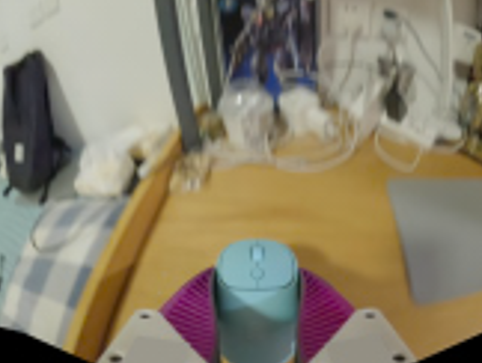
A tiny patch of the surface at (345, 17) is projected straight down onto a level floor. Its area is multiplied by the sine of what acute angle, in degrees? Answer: 2°
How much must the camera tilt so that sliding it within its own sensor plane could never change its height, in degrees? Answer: 47°
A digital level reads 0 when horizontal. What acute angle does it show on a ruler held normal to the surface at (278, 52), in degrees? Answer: 1°
